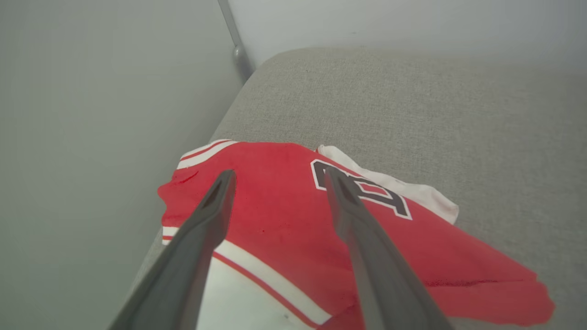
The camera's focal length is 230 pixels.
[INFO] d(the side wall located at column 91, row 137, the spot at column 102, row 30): 14.6 cm
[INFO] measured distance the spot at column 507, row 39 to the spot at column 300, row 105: 37.2 cm
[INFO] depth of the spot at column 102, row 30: 28.5 cm
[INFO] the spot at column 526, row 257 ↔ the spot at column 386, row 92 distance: 22.1 cm
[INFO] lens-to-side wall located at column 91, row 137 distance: 30.6 cm
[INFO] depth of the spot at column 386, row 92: 29.8 cm
